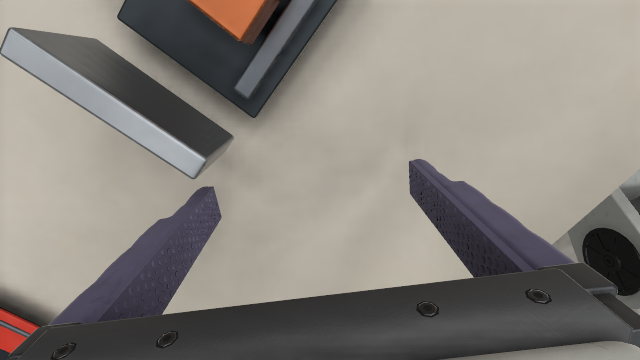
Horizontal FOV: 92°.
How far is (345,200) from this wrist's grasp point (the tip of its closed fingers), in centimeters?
5.3

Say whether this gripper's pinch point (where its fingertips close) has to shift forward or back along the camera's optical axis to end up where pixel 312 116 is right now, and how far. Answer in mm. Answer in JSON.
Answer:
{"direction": "forward", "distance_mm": 21}

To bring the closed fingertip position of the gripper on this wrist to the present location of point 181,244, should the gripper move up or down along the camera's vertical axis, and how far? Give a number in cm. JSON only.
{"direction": "down", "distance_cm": 2.5}

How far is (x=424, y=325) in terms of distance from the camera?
6.4 centimetres

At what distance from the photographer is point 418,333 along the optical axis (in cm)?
6.3

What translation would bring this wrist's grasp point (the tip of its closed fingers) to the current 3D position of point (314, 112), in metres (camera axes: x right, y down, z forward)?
(0.001, -0.056, 0.021)

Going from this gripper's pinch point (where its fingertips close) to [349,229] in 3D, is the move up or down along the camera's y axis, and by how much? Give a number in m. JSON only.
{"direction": "down", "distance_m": 0.035}

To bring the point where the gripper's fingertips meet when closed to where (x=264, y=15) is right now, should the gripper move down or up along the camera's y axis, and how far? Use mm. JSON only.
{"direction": "up", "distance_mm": 93}

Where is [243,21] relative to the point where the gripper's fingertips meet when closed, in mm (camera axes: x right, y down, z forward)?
(-32, -83, -58)

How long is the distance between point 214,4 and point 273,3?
3.1 centimetres

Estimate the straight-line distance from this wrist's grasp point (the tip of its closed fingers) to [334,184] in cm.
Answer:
4.3

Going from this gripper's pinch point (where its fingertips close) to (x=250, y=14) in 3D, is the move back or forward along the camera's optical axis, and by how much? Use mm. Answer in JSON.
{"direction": "back", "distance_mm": 59}

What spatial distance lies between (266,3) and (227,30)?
23 mm

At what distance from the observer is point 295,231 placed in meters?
0.262

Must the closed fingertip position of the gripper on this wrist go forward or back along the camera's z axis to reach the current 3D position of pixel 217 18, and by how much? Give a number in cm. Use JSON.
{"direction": "back", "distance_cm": 5.8}

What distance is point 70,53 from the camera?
143 mm

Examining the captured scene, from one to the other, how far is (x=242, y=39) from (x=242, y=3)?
0.016 meters

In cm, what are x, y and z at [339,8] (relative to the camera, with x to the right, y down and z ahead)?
(1.3, -11.4, 20.6)

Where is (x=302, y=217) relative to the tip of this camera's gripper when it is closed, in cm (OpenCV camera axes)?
(-1.0, 2.4, 4.9)

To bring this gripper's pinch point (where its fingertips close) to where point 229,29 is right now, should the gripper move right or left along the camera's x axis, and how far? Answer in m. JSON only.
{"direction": "left", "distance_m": 0.039}
